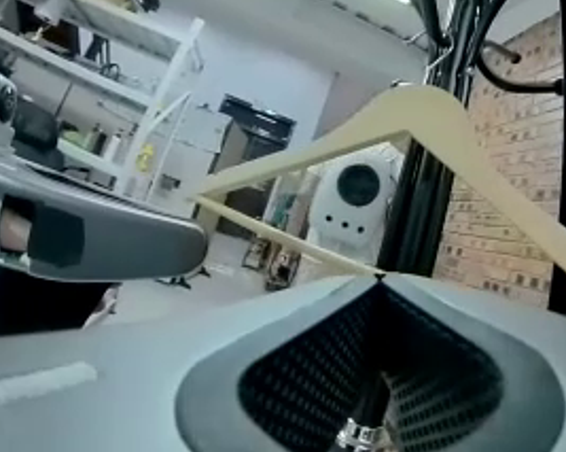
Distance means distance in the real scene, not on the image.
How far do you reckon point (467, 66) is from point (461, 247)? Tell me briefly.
Point (467, 66) and point (461, 247) are 134.3 centimetres apart.
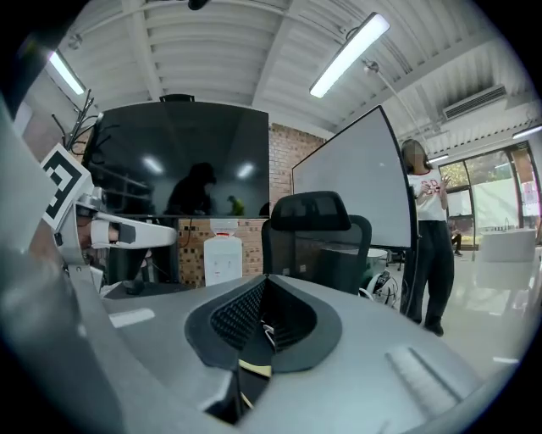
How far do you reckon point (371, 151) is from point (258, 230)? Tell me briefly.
Point (371, 151) and point (258, 230) are 123.7 centimetres apart.
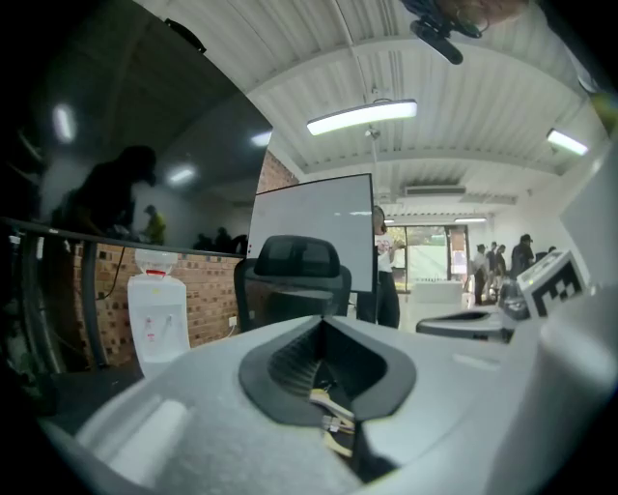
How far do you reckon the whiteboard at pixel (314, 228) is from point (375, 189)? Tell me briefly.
The whiteboard at pixel (314, 228) and point (375, 189) are 275.4 centimetres apart.
